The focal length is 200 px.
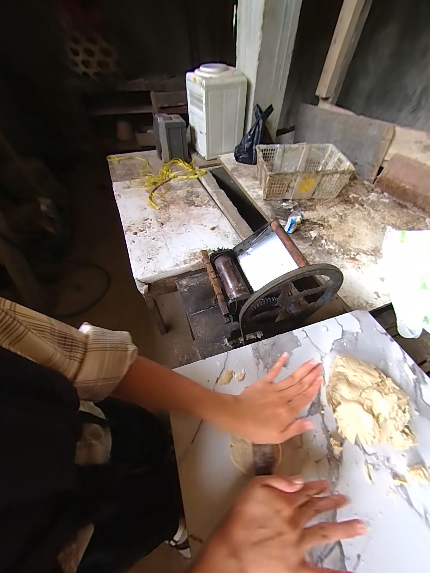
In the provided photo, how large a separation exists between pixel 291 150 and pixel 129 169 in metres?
1.132

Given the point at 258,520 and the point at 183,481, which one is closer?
the point at 258,520

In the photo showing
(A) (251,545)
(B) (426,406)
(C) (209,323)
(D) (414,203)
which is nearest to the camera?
(A) (251,545)

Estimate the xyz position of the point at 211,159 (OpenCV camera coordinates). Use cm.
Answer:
(-2.5, -93.9, 146.9)

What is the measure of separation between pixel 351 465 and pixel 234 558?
0.702 ft

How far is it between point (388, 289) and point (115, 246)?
212.0 centimetres

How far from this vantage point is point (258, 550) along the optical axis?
225 mm

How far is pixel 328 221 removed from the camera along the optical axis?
40.85 inches

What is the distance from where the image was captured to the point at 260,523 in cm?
23.7

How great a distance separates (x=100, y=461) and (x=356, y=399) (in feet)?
1.479

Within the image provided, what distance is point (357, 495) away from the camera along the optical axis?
0.958ft

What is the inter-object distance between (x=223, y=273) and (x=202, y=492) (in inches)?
16.88

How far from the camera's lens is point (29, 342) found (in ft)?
0.655

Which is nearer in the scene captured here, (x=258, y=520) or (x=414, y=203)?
(x=258, y=520)

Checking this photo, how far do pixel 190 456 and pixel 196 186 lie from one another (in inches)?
54.14

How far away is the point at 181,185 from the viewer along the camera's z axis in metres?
1.326

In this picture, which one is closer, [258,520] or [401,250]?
[258,520]

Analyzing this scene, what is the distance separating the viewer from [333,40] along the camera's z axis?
4.010ft

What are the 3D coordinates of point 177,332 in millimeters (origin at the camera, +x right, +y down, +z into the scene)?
(-250, 308, 1336)

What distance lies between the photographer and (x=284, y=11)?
1.074 metres

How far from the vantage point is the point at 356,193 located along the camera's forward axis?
119.4 cm

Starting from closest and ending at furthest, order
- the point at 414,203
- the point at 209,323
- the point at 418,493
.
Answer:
the point at 418,493
the point at 209,323
the point at 414,203

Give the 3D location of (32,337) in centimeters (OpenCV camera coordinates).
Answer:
(-18.4, 5.2, 20.1)
